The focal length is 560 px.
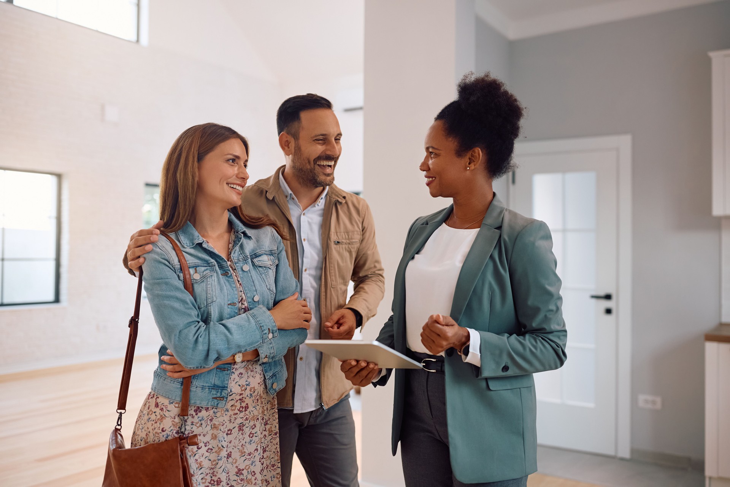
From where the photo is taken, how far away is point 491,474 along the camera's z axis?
1270mm

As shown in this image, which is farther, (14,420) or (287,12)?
(287,12)

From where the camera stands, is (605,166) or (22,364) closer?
(605,166)

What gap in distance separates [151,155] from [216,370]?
7358 mm

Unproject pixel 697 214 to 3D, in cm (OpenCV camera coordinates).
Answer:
(229, -20, 385)

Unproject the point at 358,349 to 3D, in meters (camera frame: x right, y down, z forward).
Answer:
(-0.02, 0.24, 1.26)

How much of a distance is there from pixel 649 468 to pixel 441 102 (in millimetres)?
2942

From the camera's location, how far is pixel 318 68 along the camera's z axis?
8961 millimetres

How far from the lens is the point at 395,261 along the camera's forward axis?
9.84 ft

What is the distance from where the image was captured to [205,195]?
1490 millimetres

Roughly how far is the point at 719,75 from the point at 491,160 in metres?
3.01

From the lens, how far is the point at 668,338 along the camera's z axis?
394cm

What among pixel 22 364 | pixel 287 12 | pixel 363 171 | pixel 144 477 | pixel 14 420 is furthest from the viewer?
pixel 287 12

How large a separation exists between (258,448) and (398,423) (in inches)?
14.7

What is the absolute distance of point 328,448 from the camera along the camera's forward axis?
1.75m

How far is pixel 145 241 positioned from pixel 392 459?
6.84 feet

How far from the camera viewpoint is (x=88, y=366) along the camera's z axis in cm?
704

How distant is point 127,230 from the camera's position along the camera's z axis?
25.6 ft

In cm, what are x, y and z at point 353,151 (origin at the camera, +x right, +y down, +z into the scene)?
(-18, -140, 855)

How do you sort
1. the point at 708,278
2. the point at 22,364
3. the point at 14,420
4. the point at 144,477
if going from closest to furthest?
1. the point at 144,477
2. the point at 708,278
3. the point at 14,420
4. the point at 22,364

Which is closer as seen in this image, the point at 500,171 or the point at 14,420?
the point at 500,171

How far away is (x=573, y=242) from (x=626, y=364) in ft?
3.16

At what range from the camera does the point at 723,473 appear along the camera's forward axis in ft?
10.7
